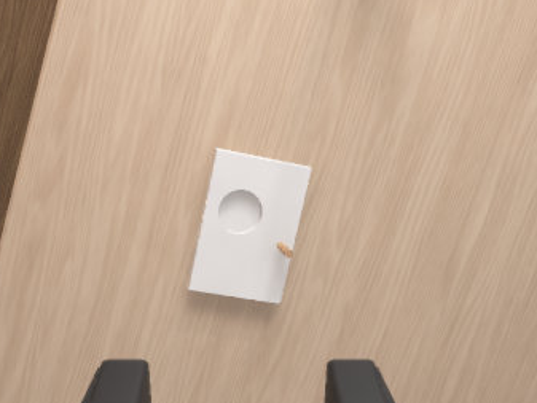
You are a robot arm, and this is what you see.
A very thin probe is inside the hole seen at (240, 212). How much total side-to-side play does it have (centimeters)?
3.0
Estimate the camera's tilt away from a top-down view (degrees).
16
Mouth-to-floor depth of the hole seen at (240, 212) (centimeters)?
0.5
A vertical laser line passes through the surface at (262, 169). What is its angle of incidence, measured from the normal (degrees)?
0
